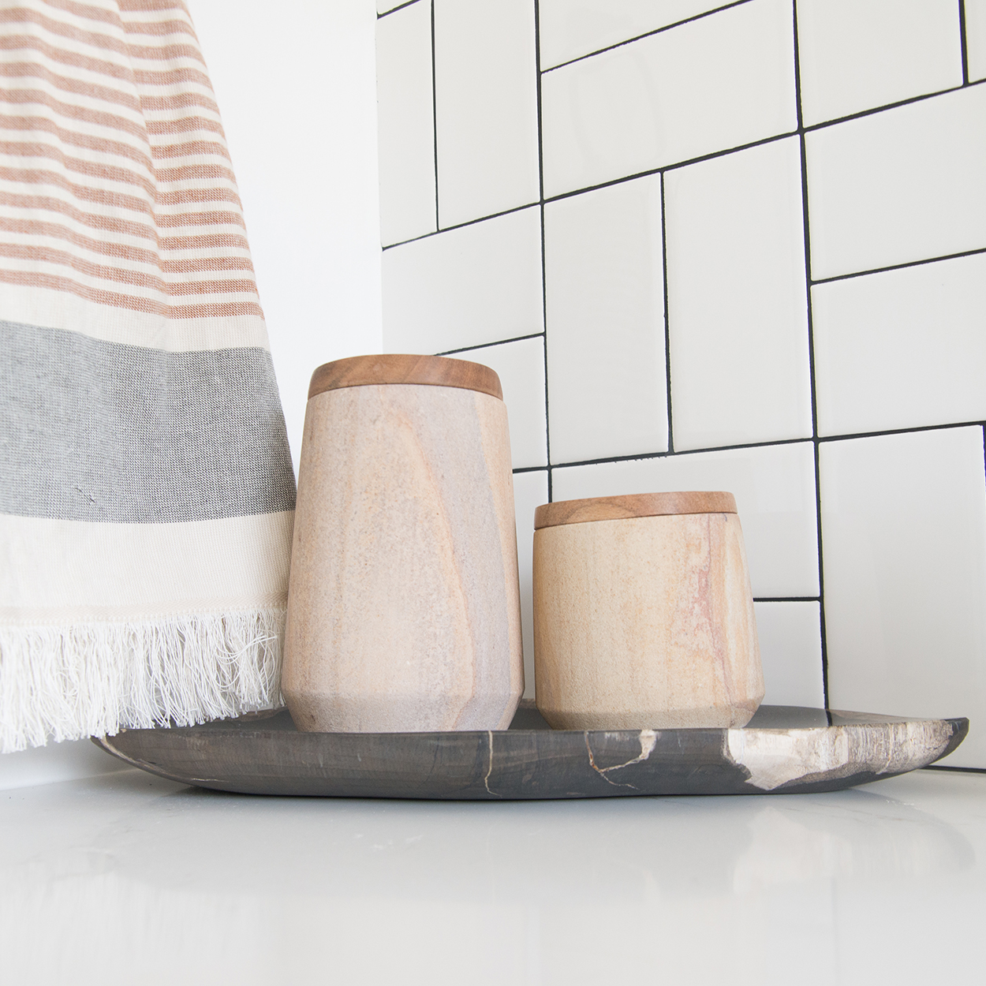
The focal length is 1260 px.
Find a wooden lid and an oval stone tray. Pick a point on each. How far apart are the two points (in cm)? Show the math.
Wooden lid: at (404, 373), depth ≈ 62.8 cm
Oval stone tray: at (542, 759), depth ≈ 55.9 cm
Offset across the image ≈ 19.0 cm
Depth offset = 62.8 − 55.9 = 6.9 cm
Total distance = √(offset across the image² + depth offset²) = √(19.0² + 6.9²) = 20.2 cm
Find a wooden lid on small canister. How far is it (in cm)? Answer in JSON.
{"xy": [632, 507], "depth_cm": 61.8}
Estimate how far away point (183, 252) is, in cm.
72.1
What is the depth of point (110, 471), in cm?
66.3
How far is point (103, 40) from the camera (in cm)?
71.2
